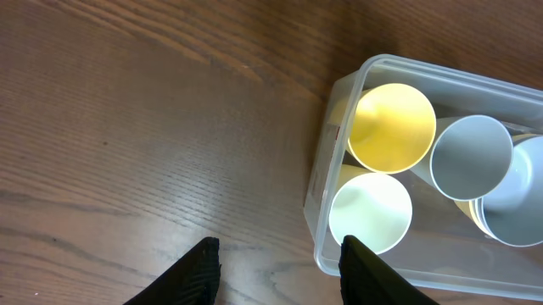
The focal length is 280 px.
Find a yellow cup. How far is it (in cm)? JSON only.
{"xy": [391, 138], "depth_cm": 27.5}
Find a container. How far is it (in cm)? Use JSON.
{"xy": [445, 257], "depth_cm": 36.1}
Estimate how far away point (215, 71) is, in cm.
28.7
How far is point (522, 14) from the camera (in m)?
0.313
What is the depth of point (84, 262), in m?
0.306
